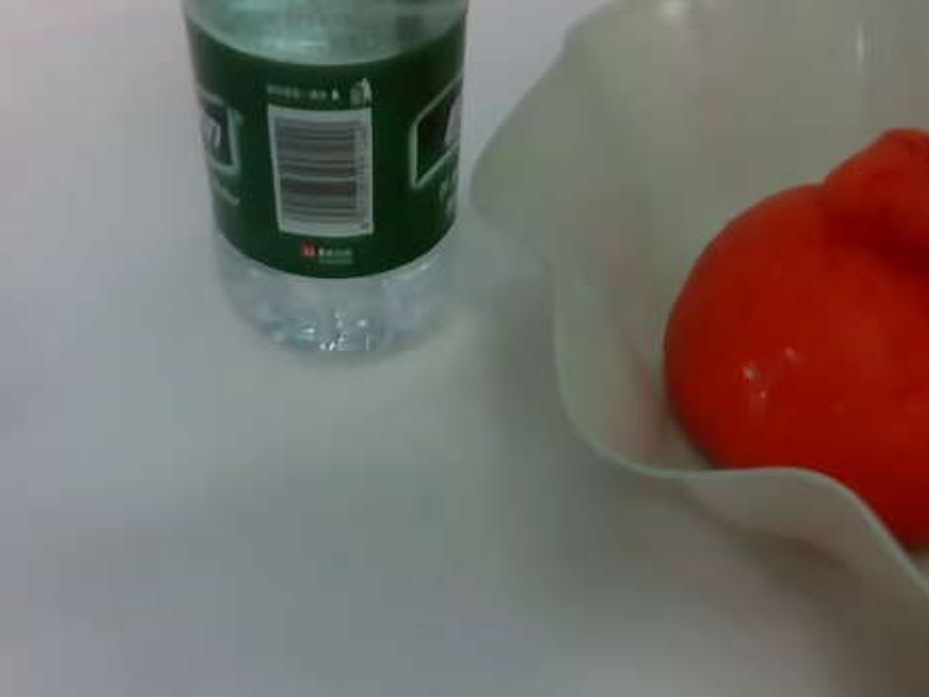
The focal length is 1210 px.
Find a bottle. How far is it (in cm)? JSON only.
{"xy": [325, 65], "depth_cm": 23.8}
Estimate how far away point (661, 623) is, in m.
0.250
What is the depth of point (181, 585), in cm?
25.4
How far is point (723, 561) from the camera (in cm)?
26.1
